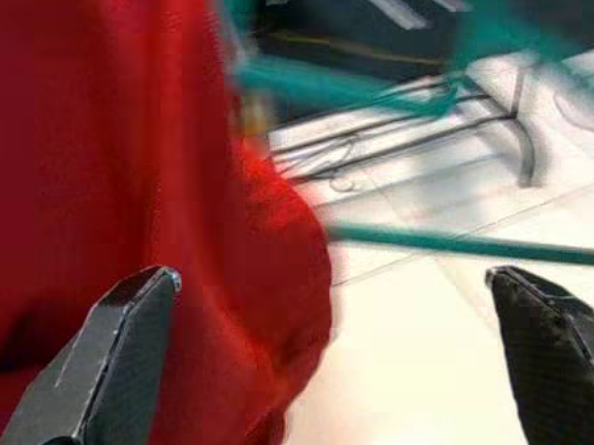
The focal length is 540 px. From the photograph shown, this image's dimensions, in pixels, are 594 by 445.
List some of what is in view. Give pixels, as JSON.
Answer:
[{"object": "garment", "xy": [36, 171]}]

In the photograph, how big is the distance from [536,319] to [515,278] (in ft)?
0.043

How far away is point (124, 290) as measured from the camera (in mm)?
91

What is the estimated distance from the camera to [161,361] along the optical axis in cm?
9.6

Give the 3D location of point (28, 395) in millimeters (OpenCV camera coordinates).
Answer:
(-37, 24, 71)

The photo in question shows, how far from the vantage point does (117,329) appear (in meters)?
0.080

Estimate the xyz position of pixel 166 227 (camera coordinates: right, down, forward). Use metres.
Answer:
(-0.026, 0.001, 0.106)

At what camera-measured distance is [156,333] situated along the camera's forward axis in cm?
9.3

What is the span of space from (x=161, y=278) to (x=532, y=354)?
67 millimetres

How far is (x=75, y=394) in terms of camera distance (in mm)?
70

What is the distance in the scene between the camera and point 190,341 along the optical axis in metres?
0.109

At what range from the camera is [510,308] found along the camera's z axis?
0.103 metres

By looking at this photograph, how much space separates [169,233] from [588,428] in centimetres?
7.8

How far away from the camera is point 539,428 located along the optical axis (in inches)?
3.45
